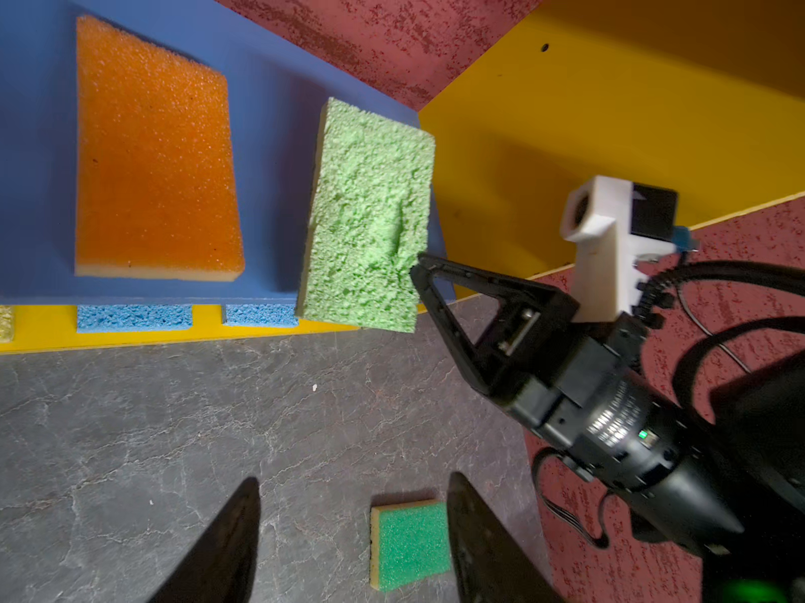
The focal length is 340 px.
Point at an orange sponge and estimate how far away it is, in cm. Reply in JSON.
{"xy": [158, 220], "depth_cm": 16.0}
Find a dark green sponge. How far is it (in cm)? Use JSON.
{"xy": [409, 528], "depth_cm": 39.3}
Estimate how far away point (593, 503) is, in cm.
59.9
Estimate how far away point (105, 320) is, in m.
0.250
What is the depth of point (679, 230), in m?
0.184
